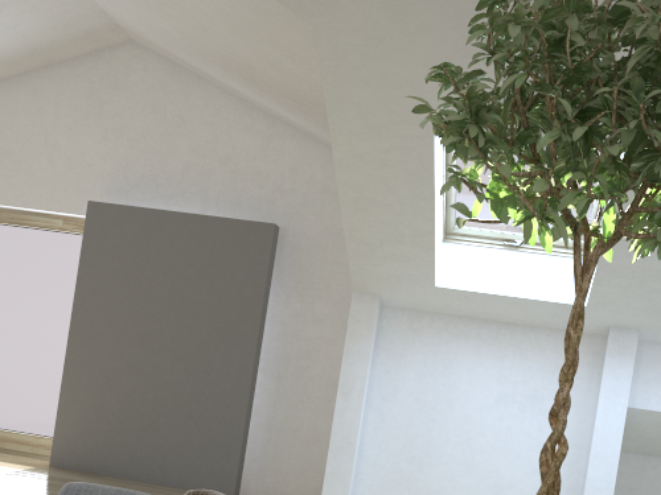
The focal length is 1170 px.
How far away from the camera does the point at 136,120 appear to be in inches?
402

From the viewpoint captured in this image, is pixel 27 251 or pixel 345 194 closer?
pixel 345 194

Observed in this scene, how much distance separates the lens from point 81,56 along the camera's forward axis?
10.4 m

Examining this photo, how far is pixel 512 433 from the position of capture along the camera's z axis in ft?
27.9

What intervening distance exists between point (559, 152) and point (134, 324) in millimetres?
7213

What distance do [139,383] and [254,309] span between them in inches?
44.7

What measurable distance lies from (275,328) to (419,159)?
3.13 meters

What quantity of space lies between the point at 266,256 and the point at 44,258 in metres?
2.18

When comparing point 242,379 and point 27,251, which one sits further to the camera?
point 27,251

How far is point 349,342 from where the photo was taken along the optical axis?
8627 mm

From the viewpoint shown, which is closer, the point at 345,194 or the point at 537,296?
the point at 345,194

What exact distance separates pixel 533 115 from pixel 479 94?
1.03ft

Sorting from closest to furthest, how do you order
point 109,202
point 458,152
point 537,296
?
point 458,152 < point 537,296 < point 109,202

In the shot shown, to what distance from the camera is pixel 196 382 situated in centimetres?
948

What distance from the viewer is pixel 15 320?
10.3 metres

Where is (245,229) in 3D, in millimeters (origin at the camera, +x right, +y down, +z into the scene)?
(-694, -143, 9599)

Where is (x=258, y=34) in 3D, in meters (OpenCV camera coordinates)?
(-0.43, -1.23, 7.13)

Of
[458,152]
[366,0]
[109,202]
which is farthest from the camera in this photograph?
[109,202]

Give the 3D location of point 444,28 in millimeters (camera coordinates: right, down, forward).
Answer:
(556, -1061, 6007)

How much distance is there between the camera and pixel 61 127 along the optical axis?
10.3 m

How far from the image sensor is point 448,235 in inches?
331

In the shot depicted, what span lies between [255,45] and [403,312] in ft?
7.78

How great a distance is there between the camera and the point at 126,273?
970 cm
